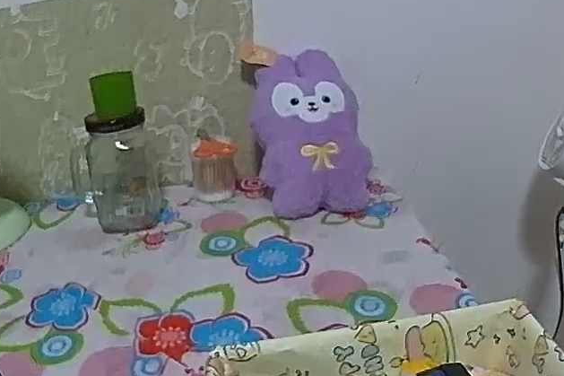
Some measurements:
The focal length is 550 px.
(1) To get the pale yellow printed fabric box at pixel (348, 369) over to the purple plush rabbit, would it have to move closer to the camera or farther from the camera?
Solution: farther
(2) Is the pale yellow printed fabric box at pixel (348, 369) located up or down from the purple plush rabbit, as seen in the picture?
Solution: down
(3) Looking at the gripper camera image, is the purple plush rabbit wider than 0.25 m?
Solution: no
